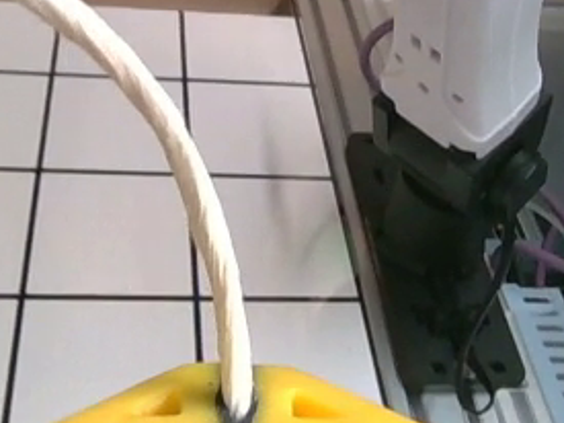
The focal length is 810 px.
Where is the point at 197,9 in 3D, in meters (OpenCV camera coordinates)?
(-0.079, -0.189, 0.743)

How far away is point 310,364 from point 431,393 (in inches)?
2.67

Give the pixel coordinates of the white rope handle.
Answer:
(128, 58)

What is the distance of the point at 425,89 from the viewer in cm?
38.4

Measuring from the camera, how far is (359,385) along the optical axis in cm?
46.2

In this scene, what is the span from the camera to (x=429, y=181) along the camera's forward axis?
438 mm

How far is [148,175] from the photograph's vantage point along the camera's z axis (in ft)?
1.767

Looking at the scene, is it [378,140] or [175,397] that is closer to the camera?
[175,397]

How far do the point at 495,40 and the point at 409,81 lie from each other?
0.209 ft

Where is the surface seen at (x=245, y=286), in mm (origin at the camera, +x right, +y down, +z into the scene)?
(-23, 44, 493)

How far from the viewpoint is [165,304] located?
0.475 metres

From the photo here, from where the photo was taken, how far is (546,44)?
2.367 feet

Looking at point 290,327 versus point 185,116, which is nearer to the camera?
point 290,327

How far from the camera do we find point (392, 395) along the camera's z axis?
462mm

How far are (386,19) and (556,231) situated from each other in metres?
0.250

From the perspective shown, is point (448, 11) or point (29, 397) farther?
point (29, 397)

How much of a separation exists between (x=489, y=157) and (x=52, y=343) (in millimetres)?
250

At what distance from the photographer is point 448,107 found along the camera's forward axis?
0.379 meters
